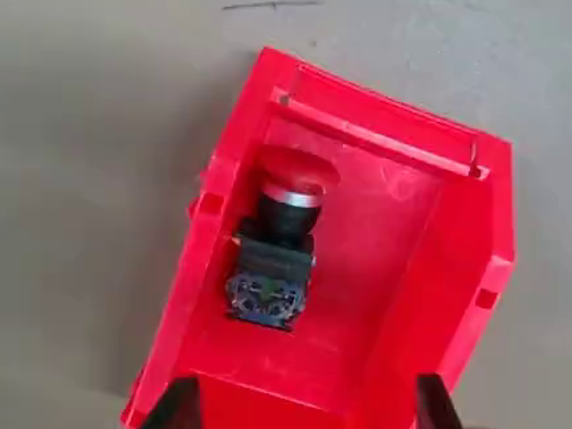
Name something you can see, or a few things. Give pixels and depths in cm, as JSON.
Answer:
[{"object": "red-capped bottle", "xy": [278, 245], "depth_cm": 21.9}, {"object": "red bin", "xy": [351, 342], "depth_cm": 25.6}]

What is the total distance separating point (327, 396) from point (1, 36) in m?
0.226

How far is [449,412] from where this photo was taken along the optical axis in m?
0.117

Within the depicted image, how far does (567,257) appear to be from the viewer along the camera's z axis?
24.9 cm

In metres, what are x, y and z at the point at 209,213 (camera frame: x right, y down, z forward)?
(-0.025, 0.000, 0.177)

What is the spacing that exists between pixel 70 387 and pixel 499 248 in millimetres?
229

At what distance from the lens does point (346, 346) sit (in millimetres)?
257

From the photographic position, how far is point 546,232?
0.246 m

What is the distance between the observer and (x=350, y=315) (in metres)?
0.253

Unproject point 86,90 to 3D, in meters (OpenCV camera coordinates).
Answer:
(-0.089, -0.056, 0.241)

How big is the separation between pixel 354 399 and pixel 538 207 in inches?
5.27

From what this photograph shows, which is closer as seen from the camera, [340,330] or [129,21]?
[129,21]

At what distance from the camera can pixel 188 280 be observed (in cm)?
18.5

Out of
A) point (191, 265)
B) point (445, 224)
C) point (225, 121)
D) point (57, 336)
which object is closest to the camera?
point (191, 265)

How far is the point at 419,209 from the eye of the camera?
0.778 ft

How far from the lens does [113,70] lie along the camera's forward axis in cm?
23.8

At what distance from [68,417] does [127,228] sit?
0.112m

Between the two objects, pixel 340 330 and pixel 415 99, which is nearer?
pixel 415 99
